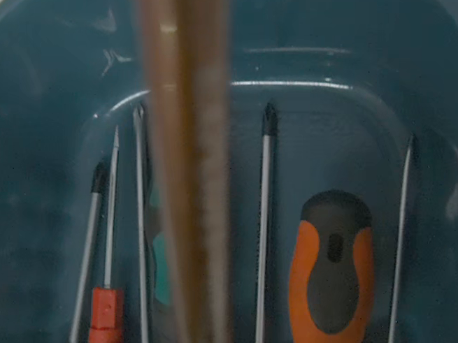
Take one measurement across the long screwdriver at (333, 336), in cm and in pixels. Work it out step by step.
Real size ≈ 2.0 cm
Endpoints: (293, 336), (362, 336)
Size in pixels = 362 − 293 = 69 px
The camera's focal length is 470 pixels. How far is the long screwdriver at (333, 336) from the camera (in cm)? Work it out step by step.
Depth = focal length × real size ÷ size in pixels = 470 × 2.0 ÷ 69 = 13.6 cm
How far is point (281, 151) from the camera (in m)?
0.179
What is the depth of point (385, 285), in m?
0.161
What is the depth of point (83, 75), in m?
0.182
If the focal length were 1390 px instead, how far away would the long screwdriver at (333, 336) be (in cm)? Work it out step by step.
Depth = focal length × real size ÷ size in pixels = 1390 × 2.0 ÷ 69 = 40.3 cm
